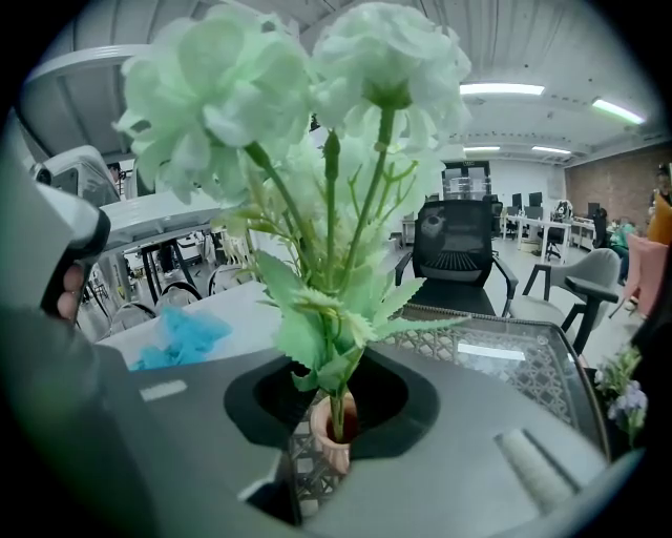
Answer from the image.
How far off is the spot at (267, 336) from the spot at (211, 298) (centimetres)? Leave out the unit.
51.7

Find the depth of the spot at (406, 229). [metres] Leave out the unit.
3.666

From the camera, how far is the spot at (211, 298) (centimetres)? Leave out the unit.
69.9

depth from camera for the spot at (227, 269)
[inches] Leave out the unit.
34.1

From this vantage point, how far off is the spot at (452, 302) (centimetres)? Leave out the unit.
71.6

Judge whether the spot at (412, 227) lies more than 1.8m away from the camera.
Yes

